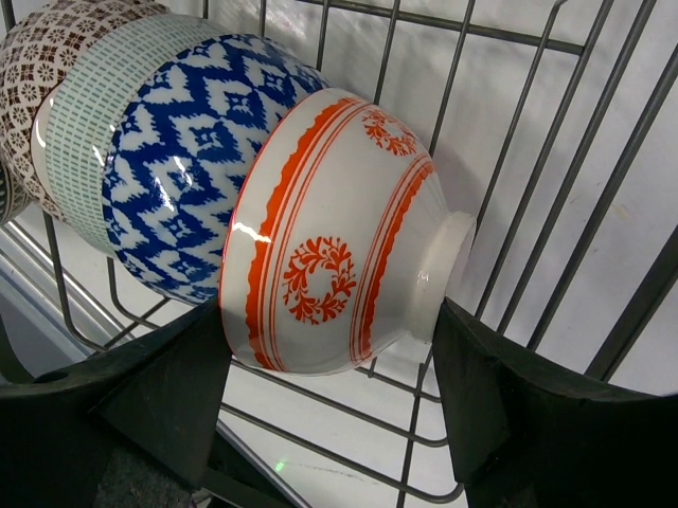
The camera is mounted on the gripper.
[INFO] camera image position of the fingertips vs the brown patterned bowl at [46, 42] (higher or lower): lower
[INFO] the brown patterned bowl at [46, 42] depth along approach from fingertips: 2.9 in
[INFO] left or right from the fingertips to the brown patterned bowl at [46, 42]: left
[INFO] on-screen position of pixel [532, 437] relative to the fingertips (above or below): below
